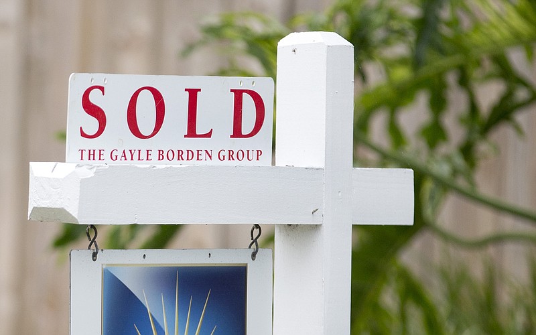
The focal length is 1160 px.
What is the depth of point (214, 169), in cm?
183.6
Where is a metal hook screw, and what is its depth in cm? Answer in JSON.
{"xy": [92, 241], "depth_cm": 185.1}
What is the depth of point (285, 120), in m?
1.958
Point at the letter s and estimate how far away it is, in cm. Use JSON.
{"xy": [93, 112], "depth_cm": 183.9}
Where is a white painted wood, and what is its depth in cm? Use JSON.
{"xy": [216, 189], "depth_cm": 183.7}
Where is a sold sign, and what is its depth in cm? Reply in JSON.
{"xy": [170, 119], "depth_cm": 186.6}
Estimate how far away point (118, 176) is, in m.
1.790
